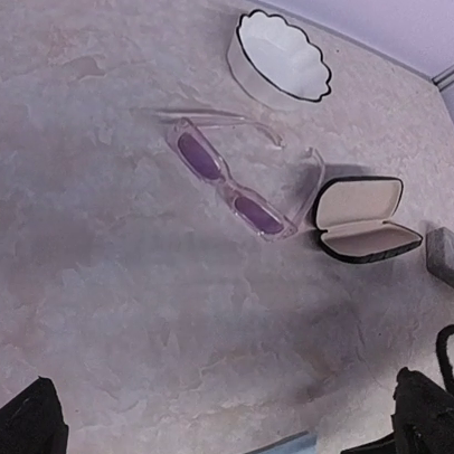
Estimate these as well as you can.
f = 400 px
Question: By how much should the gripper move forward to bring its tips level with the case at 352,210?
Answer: 32.8 cm from the fingertips.

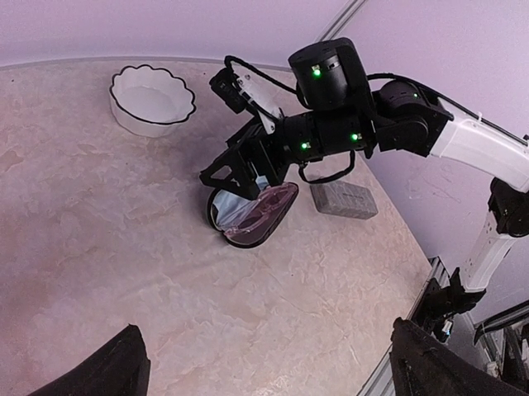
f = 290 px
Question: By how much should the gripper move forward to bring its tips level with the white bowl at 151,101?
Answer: 40.4 cm from the fingertips.

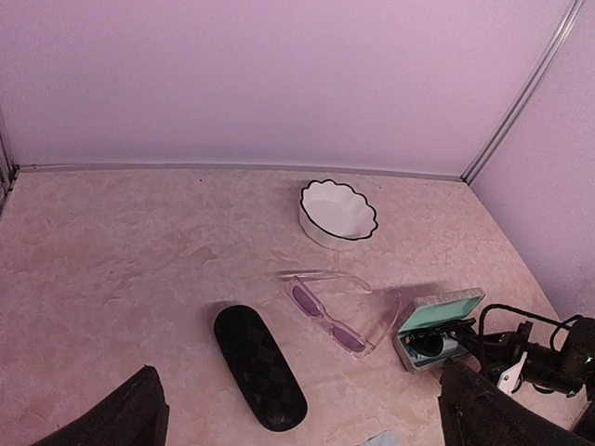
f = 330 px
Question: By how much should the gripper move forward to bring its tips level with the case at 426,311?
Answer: 25.5 cm from the fingertips.

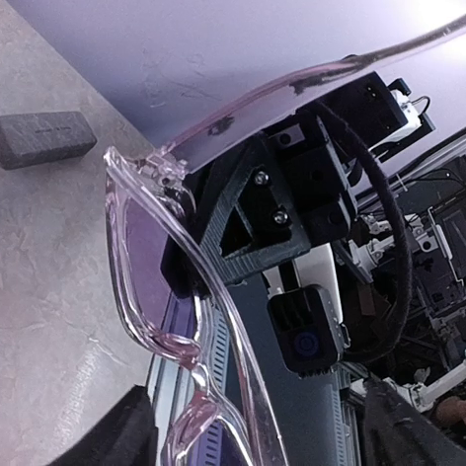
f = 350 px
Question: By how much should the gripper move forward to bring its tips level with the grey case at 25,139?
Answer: 31.3 cm from the fingertips.

